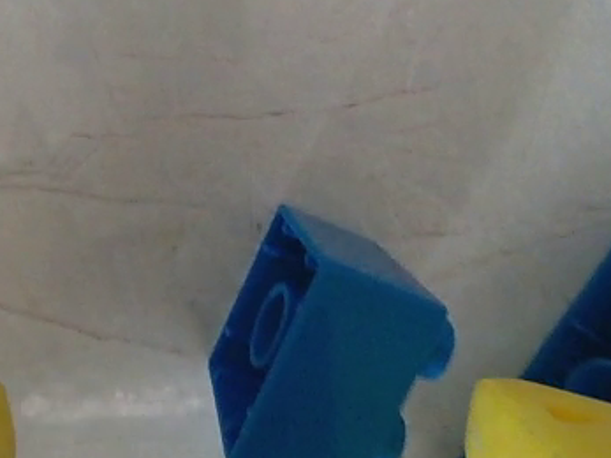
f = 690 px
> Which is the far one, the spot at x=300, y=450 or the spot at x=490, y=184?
The spot at x=490, y=184.
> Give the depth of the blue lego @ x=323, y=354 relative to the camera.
Close to 3.7 inches.
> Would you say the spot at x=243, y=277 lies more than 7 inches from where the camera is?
No.
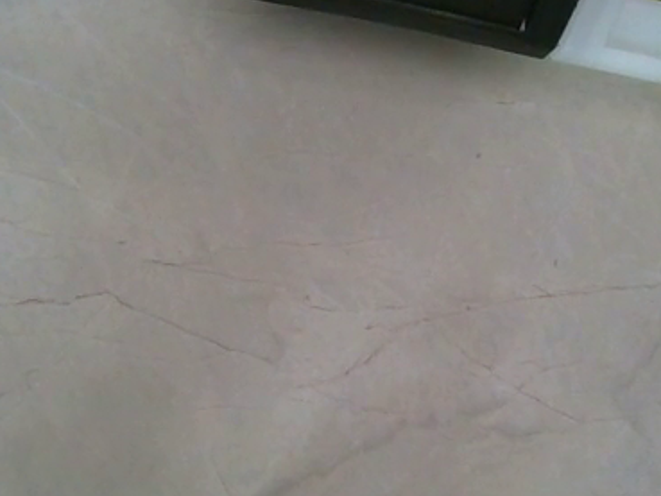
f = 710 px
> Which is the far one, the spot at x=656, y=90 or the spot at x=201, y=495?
The spot at x=656, y=90.
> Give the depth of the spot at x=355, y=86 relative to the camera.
Close to 10.7 inches.
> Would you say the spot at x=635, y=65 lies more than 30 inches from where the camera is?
No.
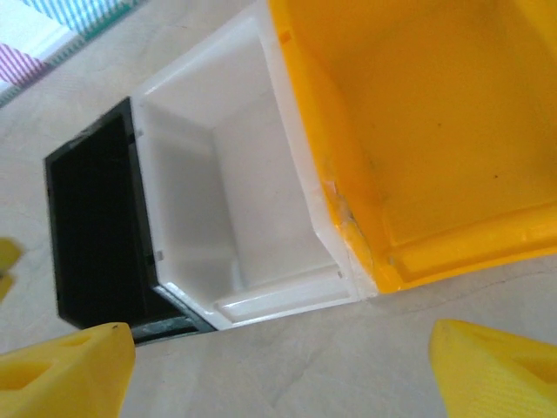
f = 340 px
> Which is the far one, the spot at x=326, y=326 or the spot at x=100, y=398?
The spot at x=326, y=326.
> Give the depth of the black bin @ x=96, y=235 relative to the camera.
Close to 11.7 inches.
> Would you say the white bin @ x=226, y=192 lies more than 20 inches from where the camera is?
No.
